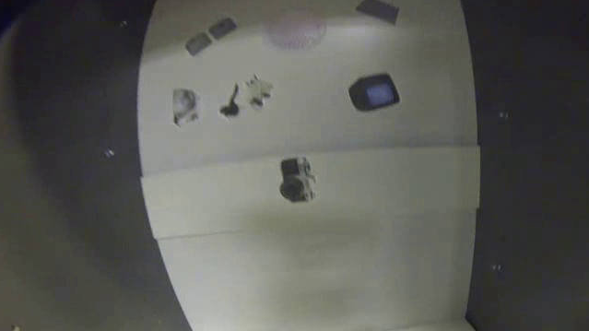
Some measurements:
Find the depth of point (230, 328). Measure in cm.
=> It's roughly 30.1 centimeters from the lens.
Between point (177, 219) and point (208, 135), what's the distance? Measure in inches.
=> They're about 4.0 inches apart.
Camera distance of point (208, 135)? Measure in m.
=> Estimated at 0.291 meters.
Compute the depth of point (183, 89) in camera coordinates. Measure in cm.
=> Roughly 29.5 centimeters.
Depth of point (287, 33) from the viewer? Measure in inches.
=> About 11.2 inches.
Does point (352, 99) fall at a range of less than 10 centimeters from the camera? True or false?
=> False
